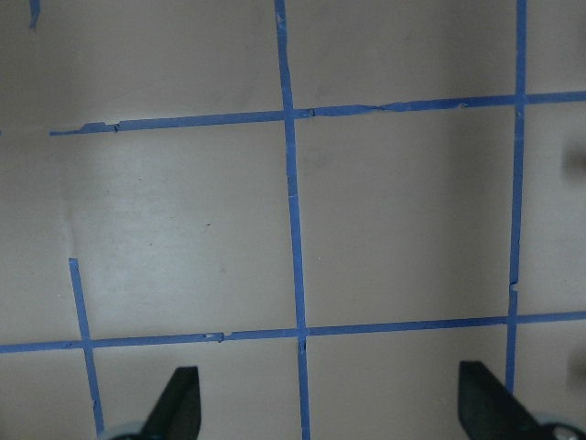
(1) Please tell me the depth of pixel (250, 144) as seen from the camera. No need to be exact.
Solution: 18 inches
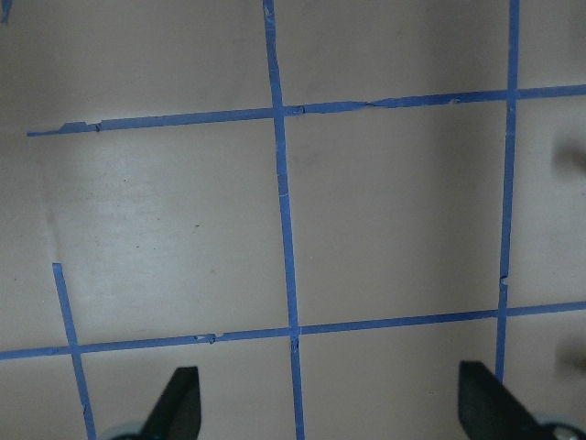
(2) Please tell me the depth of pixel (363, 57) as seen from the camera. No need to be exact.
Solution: 17 inches
